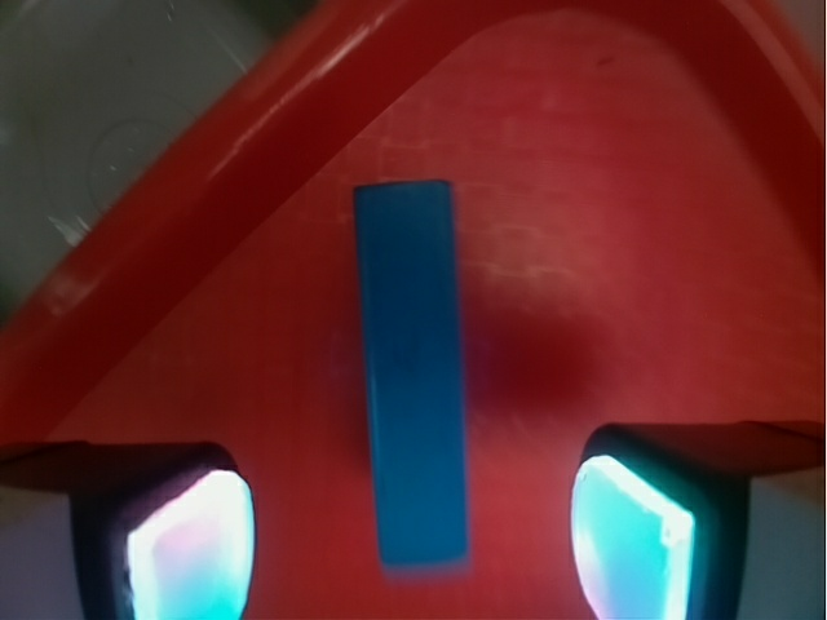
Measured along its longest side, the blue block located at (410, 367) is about 103 millimeters.
